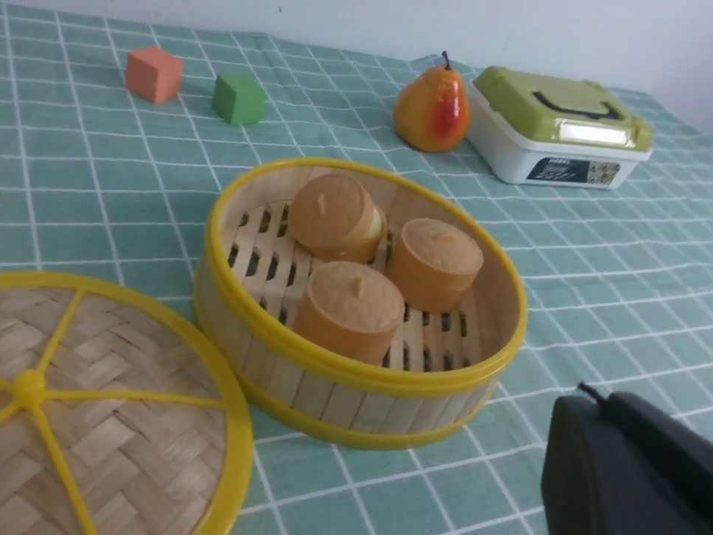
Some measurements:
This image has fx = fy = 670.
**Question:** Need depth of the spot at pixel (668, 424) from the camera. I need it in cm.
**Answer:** 10.5 centimetres from the camera.

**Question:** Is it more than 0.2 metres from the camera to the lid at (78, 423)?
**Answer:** Yes

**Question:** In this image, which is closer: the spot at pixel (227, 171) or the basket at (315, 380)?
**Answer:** The basket at (315, 380) is closest.

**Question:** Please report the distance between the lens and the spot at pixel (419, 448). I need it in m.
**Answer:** Roughly 0.415 metres from the viewpoint.

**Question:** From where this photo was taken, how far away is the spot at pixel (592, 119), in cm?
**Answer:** The spot at pixel (592, 119) sits about 73.2 centimetres away.

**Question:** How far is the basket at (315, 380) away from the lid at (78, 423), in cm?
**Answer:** Roughly 11.9 centimetres in a straight line.

